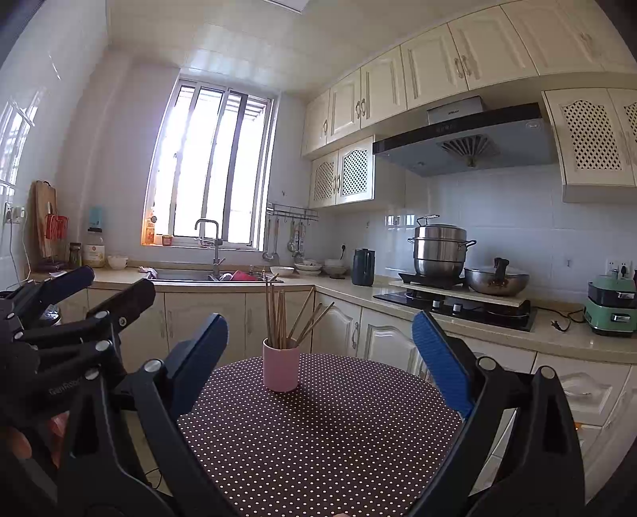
Prompt: Can you tell how far the pink cup seen at (281, 369) is from the camera? Say it as you would aloud.
Response: Forty-six centimetres.

Prompt: Camera distance of the brown polka-dot cloth seen at (319, 438)? Say it as you would aloud.
Response: Thirty-two centimetres.

Prompt: If I'm looking through this camera, how far away is the surface at (116, 253)? Say it as you would aloud.
Response: One hundred nineteen centimetres.

Prompt: Work out whether the surface at (392, 356) or the surface at (131, 201) is the more distant one.
Response: The surface at (131, 201).

Prompt: How much more distant from the viewpoint is the surface at (166, 192) than the surface at (462, 209)? Say it as you would aloud.
Response: Twenty-five centimetres.

